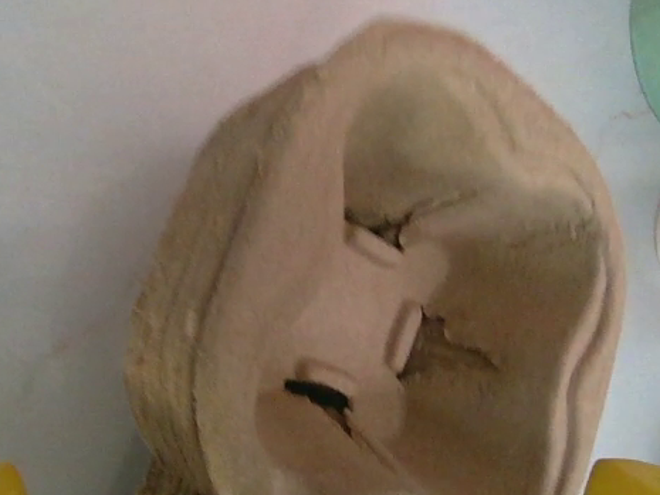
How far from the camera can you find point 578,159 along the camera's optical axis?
0.133 metres

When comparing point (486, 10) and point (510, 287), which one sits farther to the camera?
point (486, 10)

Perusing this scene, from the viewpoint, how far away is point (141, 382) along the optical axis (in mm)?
100

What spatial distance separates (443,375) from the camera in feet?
0.496

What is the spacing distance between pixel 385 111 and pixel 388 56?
0.042ft

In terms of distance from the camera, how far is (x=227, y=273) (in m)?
0.087

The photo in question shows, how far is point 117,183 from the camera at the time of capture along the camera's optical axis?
0.158 m

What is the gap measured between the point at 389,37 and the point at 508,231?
2.58 inches

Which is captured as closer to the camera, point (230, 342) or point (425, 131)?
point (230, 342)

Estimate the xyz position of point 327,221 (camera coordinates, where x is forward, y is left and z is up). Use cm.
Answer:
(9.7, 0.1, 0.4)

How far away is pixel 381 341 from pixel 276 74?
0.096 meters

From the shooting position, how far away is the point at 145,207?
16.2 cm

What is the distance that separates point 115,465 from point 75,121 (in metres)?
0.099

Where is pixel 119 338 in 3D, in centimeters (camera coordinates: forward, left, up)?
(15.6, 6.1, -2.6)

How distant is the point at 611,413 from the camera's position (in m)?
0.296

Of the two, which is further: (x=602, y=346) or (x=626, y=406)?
(x=626, y=406)

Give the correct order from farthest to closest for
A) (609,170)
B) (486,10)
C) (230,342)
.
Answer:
(609,170) → (486,10) → (230,342)

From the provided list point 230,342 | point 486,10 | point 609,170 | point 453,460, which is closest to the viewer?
point 230,342

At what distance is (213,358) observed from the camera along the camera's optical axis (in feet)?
0.273

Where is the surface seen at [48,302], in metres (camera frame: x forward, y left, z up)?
(0.146, 0.076, -0.015)

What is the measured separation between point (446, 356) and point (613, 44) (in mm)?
236

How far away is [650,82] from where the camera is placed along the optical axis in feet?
1.040
